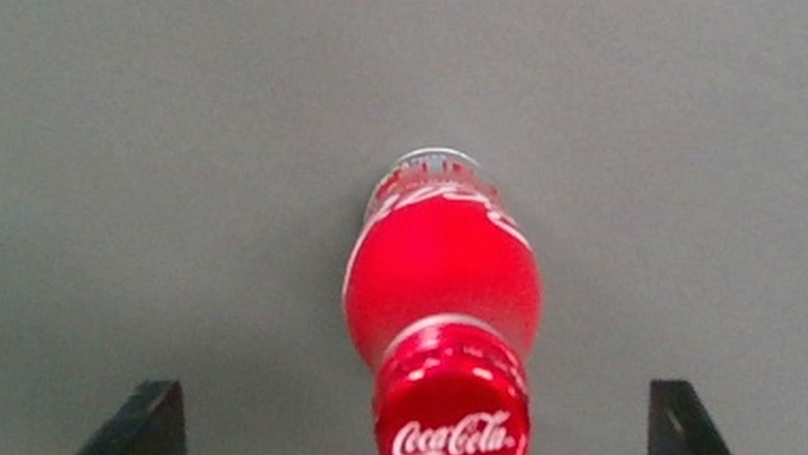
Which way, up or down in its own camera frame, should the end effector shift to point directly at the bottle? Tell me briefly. Up in the wrist-cam view.
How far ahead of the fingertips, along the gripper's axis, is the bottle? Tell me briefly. Roughly 3.5 cm ahead of the tips.
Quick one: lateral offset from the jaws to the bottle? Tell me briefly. From here, 0.6 cm right.
